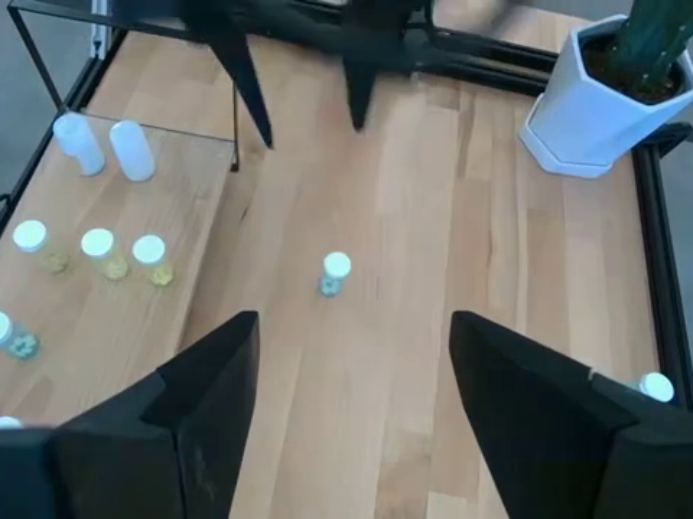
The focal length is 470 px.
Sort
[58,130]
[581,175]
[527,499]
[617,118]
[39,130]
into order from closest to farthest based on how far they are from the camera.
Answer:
[527,499]
[58,130]
[617,118]
[581,175]
[39,130]

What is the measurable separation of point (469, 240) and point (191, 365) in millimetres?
522

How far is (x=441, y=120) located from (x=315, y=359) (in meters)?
0.371

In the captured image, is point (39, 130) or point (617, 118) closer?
point (617, 118)

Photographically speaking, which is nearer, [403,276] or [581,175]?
[403,276]

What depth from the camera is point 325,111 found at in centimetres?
61.5

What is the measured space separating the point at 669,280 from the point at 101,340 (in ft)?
2.036

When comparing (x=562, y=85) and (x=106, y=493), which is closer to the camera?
(x=106, y=493)

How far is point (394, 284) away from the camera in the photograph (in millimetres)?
526

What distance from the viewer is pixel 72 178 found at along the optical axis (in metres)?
0.462

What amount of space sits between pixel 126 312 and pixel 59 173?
17.5 cm

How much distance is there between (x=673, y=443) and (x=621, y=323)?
568mm

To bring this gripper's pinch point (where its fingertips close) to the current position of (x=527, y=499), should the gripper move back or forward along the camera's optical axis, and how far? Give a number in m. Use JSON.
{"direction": "back", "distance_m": 0.033}

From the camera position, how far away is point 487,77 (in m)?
0.674

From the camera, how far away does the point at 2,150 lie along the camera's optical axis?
146.0 centimetres

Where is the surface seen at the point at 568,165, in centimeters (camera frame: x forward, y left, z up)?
(60.9, -27.7, 11.9)

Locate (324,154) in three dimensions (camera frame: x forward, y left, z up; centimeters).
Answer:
(58.5, 3.0, 13.2)

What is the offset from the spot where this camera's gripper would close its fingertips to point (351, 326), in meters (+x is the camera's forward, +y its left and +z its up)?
(0.387, -0.004, -0.053)

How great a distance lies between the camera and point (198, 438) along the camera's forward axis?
0.221 feet

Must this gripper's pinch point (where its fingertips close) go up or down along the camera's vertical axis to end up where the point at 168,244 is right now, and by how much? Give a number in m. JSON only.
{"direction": "up", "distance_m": 0.033}

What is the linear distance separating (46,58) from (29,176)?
1574mm

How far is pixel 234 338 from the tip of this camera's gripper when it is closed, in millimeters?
30

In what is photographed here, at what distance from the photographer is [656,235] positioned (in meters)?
0.600

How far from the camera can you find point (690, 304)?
162.8cm

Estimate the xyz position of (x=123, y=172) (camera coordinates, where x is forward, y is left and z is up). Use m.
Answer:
(0.476, 0.239, 0.094)

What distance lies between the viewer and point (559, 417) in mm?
69

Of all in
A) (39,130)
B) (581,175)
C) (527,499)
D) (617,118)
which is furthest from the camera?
(39,130)
